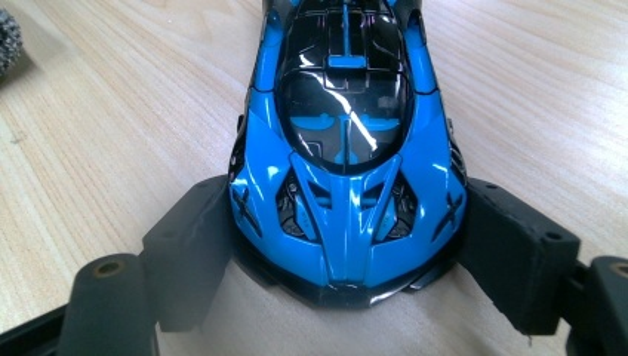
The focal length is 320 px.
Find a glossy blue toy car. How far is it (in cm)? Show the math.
Pixel: (347, 177)
Edges: (233, 152), (458, 152)
Size in the image = 458 - 233 = 225 px
Physical size ≈ 6.4 cm
Depth = focal length · physical size / size in the image = 320 · 6.4 / 225 = 9.1 cm
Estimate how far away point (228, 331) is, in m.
0.09
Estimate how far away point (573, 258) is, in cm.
6.0
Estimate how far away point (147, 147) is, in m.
0.12
